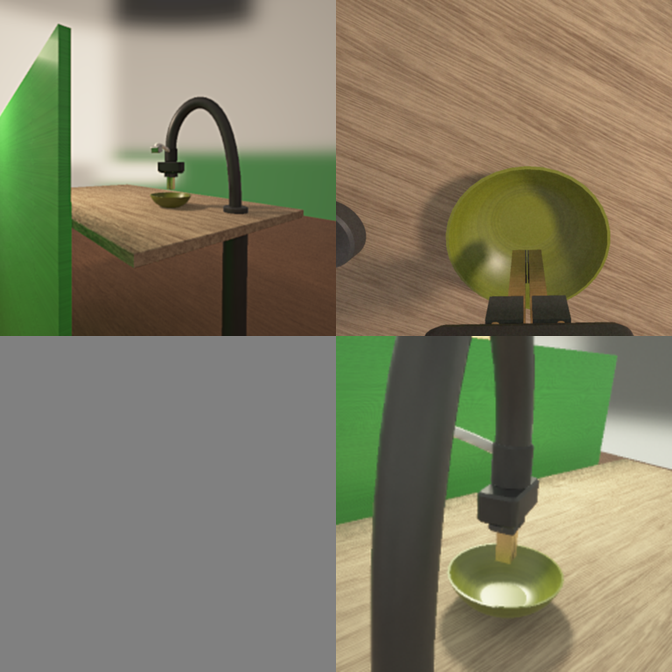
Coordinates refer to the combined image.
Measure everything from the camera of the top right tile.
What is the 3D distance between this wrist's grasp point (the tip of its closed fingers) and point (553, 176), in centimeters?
8.3

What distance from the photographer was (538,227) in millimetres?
232

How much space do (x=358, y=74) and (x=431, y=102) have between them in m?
0.079

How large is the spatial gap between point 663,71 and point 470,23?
0.206m

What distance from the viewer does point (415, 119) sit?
0.720 ft

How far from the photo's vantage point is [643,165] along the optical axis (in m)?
0.201

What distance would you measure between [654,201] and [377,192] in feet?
1.135

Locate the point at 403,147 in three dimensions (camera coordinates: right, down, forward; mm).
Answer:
(-114, -24, 229)

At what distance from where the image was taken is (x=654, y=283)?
239mm

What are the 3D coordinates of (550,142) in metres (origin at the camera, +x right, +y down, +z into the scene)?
(0.055, -0.030, 0.208)

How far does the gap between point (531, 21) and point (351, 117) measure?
22.1 cm

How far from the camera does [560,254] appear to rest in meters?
0.227

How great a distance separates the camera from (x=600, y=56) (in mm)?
180

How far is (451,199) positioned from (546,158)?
0.129 m

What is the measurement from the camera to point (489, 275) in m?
0.226

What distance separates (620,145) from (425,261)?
29.6 cm

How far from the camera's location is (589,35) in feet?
0.580

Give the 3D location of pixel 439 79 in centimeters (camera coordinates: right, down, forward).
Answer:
(-6.8, -9.4, 20.5)

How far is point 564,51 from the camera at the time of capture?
18.3 cm
